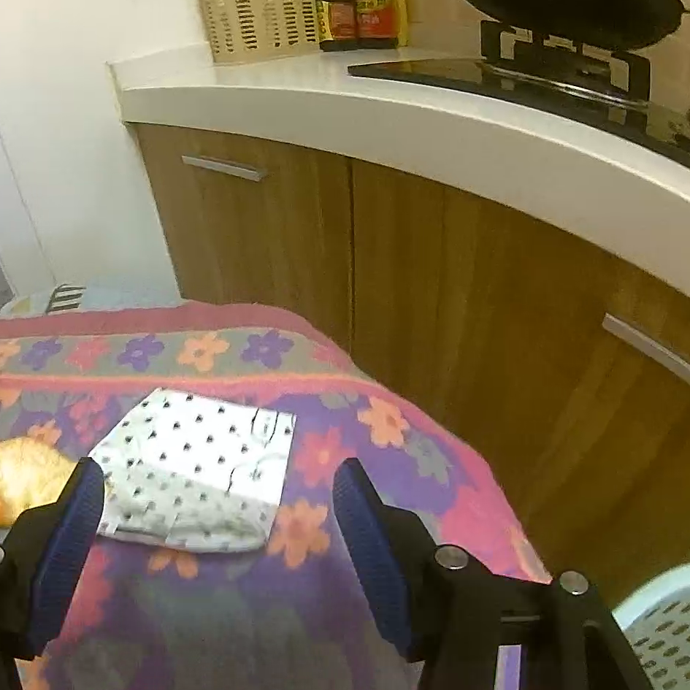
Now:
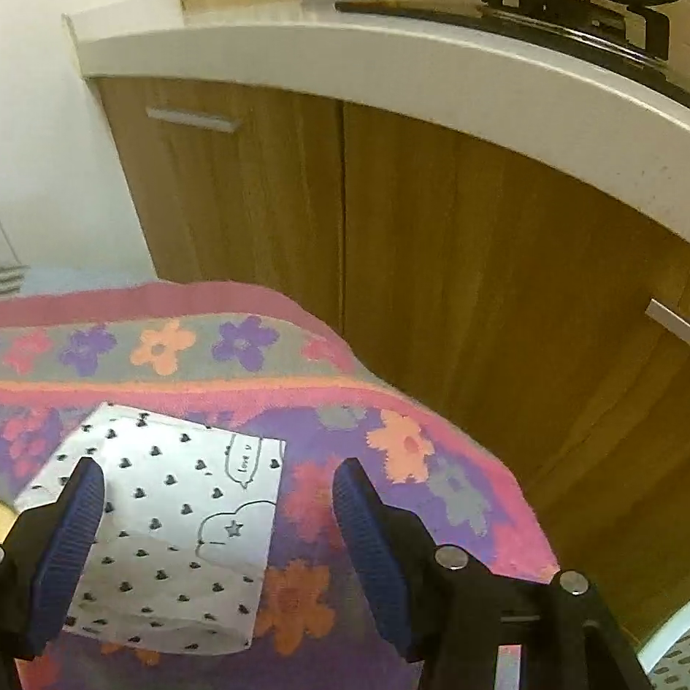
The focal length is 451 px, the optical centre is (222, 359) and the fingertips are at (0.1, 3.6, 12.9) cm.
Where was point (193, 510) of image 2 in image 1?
[226, 460]
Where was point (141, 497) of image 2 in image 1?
[186, 451]
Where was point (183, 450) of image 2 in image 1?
[219, 418]
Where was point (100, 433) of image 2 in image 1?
[155, 407]
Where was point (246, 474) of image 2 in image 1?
[266, 436]
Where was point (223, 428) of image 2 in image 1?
[249, 406]
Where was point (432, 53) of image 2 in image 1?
[426, 120]
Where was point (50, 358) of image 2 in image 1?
[108, 359]
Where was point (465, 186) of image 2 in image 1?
[450, 222]
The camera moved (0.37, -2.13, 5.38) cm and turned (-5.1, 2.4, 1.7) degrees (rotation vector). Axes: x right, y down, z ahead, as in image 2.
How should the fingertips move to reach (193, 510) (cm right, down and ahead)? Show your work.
In image 1: (226, 460)
Lens distortion: small
With the camera's turn undone = (226, 460) rotated by (5.1, -2.4, -1.7) degrees = (210, 419)
Shift in y = 419 − 510 = -91 px
Pixels from centre = 419 − 359 = 60 px
Depth = (focal length × move down − pixels from centre × move ahead) / shift = (451 × (-2.13) − 60 × 5.38) / (-91) = (-960.63 − 322.8) / (-91) = -1283.43 / (-91) = 14.1 cm
Right of the camera ≈ -0.9 cm
Down from the camera ≈ 4.9 cm
Offset = (right, down, depth) − fingertips = (-0.9, 4.9, 14.1) − (0.1, 3.6, 12.9) = (-1.0, 1.3, 1.2) cm
Is that point where the fingertips would close? maybe
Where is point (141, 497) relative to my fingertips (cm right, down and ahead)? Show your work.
In image 1: (186, 451)
Lens distortion: small
With the camera's turn undone = (186, 451) rotated by (5.1, -2.4, -1.7) degrees = (170, 411)
Shift in y = 411 − 497 = -86 px
Pixels from centre = 411 − 359 = 52 px
Depth = (focal length × move down − pixels from centre × move ahead) / shift = (451 × (-2.13) − 52 × 5.38) / (-86) = (-960.63 − 279.76) / (-86) = -1240.39 / (-86) = 14.4 cm
Right of the camera ≈ -2.7 cm
Down from the camera ≈ 4.6 cm
Offset = (right, down, depth) − fingertips = (-2.7, 4.6, 14.4) − (0.1, 3.6, 12.9) = (-2.8, 1.0, 1.5) cm
Is that point where the fingertips would close? maybe
